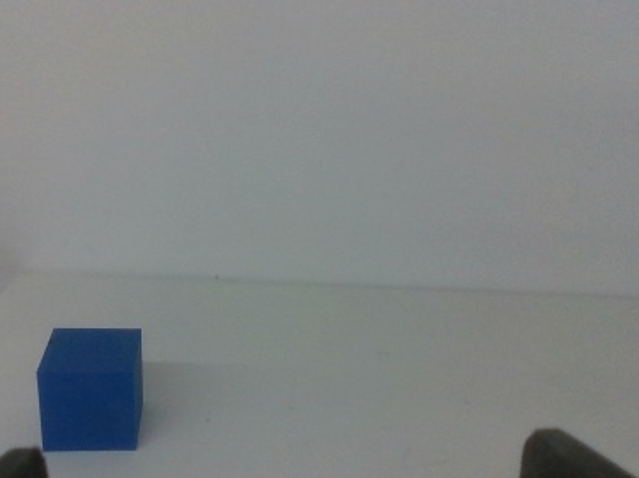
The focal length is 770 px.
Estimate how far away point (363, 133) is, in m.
0.601
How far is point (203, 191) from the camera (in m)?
0.626
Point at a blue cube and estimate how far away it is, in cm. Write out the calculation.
Pixel: (91, 388)
Edge pixels: (89, 329), (89, 449)
Size in the image = 449 - 329 = 120 px
Actual size ≈ 7.1 cm
Depth = focal length × actual size / size in the image = 770 × 7.1 / 120 = 45.6 cm
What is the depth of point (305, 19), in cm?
56.6
